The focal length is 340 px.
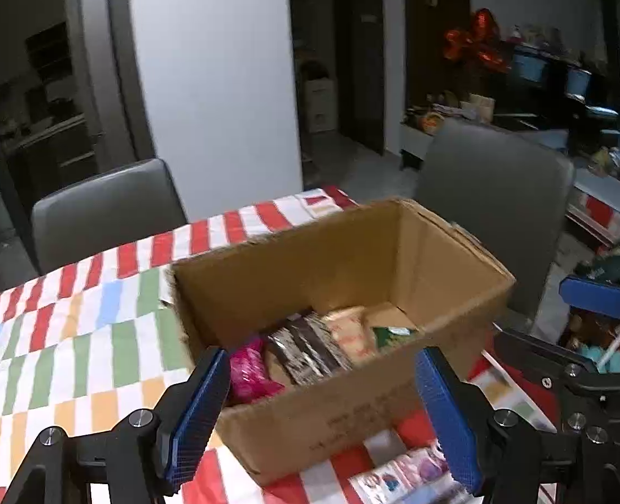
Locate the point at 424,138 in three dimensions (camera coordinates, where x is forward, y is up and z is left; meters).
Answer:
(2.204, 0.805, -0.800)

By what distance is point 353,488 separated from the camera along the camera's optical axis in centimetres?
23.3

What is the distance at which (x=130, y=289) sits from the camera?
0.478m

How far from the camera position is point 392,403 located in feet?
0.775

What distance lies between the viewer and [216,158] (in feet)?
4.325

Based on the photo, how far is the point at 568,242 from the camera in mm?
1662

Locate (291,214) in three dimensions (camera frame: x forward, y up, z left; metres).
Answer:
(0.623, 0.070, 0.035)

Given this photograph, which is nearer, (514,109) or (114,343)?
(114,343)

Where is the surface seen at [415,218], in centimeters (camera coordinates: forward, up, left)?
(31.5, 3.3, -10.2)

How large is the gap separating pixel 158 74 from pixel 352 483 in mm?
1321

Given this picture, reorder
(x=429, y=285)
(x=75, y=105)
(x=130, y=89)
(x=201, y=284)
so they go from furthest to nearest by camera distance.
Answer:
(x=75, y=105)
(x=130, y=89)
(x=429, y=285)
(x=201, y=284)

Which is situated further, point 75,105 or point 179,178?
point 75,105

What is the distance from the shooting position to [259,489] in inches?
9.44

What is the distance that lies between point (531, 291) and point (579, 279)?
0.573 m

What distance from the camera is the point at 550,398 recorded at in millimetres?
271

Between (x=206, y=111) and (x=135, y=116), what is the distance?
285 millimetres

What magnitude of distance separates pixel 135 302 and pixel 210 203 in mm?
1021

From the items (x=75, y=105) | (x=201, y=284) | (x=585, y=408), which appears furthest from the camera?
(x=75, y=105)

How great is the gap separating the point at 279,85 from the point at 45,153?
2758 mm

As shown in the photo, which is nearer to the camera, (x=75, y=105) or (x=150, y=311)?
(x=150, y=311)

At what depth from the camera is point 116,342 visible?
0.388m

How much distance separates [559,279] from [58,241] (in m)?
2.046

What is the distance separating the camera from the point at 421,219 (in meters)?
0.309
